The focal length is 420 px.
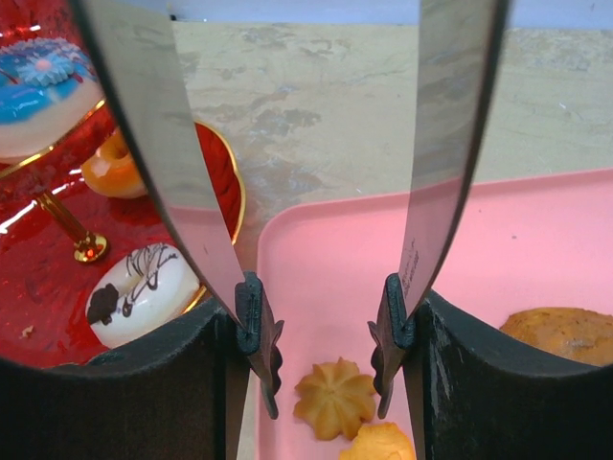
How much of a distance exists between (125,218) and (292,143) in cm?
14.9

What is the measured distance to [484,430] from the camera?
0.205 feet

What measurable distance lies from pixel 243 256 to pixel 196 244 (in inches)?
8.45

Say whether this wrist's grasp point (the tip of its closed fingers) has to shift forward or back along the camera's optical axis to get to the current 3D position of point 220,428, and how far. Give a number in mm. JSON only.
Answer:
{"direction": "back", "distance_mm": 52}

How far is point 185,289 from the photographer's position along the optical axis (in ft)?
0.775

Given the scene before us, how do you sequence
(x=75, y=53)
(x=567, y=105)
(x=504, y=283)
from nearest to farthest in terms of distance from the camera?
(x=75, y=53) < (x=504, y=283) < (x=567, y=105)

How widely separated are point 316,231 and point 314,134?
0.367ft

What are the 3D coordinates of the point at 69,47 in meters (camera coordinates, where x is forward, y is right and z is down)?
(0.200, -0.110, -0.085)

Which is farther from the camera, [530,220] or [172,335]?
[530,220]

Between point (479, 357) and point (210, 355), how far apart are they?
0.055 m

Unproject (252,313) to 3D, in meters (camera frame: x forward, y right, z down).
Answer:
(0.121, -0.015, 0.024)

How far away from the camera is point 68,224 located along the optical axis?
28.5 centimetres

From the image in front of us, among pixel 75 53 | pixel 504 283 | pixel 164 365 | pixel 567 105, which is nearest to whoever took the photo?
pixel 164 365

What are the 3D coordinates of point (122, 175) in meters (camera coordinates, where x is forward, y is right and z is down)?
(0.315, -0.135, -0.040)

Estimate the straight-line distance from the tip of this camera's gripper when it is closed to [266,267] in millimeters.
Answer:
138

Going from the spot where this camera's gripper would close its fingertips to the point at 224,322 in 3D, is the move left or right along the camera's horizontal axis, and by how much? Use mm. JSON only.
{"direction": "left", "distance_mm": 27}

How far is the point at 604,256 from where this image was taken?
25.6cm

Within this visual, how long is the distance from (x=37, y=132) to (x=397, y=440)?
0.707ft

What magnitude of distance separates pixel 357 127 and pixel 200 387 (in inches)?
12.51

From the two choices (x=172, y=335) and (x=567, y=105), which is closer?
(x=172, y=335)

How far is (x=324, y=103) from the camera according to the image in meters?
0.397

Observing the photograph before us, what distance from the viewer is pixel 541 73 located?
391mm

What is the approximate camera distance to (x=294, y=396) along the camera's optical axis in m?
0.228

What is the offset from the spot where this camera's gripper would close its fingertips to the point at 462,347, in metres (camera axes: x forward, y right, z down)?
(-0.072, 0.023, 0.005)

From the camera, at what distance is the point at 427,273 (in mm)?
84

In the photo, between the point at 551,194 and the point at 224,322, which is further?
the point at 551,194

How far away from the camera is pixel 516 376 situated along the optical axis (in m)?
0.053
